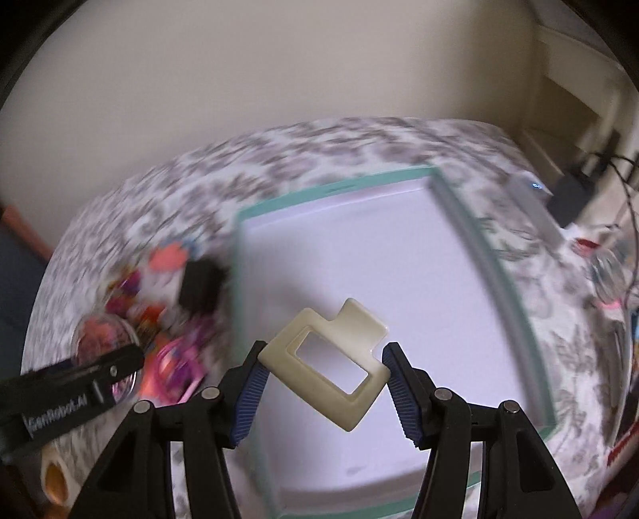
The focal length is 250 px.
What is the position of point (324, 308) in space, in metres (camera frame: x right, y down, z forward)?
(0.000, 0.023, 0.213)

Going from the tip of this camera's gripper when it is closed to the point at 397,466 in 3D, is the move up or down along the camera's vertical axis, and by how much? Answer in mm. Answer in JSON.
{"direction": "down", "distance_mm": 104}

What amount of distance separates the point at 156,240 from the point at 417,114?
1.676 feet

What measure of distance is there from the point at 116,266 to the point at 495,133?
2.352 ft

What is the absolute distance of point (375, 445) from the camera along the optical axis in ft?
0.50

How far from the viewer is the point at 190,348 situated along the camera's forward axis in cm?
19.3

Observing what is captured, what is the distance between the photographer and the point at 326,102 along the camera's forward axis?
367 mm

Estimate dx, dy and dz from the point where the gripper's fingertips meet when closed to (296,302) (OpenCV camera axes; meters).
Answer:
(-0.025, -0.017, 0.090)

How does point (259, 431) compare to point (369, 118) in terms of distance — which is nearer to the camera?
point (259, 431)

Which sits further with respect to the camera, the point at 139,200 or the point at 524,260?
the point at 139,200

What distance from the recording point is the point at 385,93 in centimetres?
34.5

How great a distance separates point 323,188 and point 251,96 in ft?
1.00

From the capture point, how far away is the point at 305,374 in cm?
9.7

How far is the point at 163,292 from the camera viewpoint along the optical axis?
0.834 feet

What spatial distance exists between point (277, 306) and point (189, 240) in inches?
5.78

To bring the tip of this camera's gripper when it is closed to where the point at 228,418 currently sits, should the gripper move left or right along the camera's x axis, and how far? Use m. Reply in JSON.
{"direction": "left", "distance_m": 0.032}

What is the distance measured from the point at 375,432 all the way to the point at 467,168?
340 mm

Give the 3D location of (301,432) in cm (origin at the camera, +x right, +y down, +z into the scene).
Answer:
(-1.8, 11.8, 16.6)

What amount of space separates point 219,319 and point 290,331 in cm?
14.6

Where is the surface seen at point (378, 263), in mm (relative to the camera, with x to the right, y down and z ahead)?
(51, -17, 225)

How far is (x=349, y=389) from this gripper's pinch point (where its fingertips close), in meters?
0.07

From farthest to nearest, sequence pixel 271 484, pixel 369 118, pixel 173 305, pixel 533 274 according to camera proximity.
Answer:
pixel 369 118
pixel 173 305
pixel 533 274
pixel 271 484

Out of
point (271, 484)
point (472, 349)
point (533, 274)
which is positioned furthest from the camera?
point (533, 274)

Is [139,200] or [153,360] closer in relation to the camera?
[153,360]

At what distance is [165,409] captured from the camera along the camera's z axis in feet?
0.21

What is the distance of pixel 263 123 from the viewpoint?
15.76 inches

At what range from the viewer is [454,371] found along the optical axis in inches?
6.64
